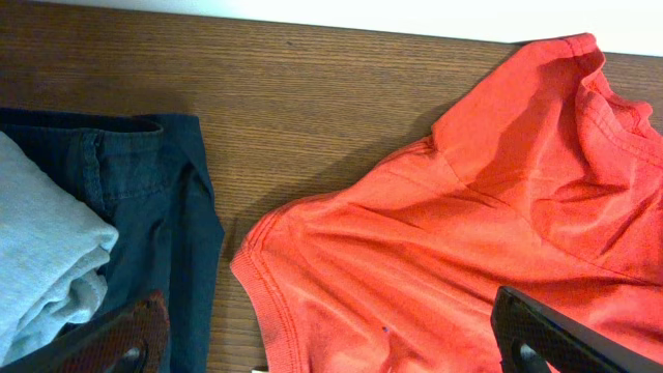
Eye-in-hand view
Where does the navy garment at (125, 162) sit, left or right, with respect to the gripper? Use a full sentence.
Relative to the gripper, the navy garment at (125, 162) is on the left.
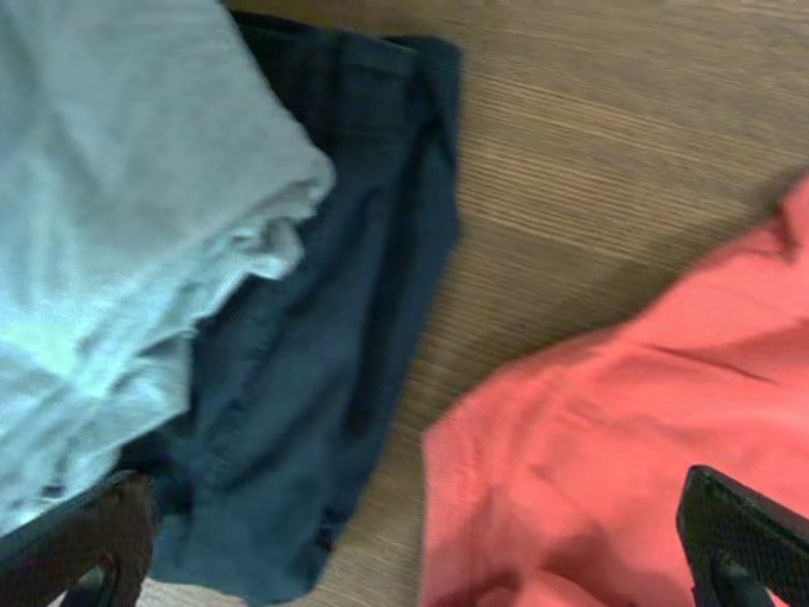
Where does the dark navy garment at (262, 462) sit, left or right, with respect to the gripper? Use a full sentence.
Relative to the gripper, the dark navy garment at (262, 462) is on the left.
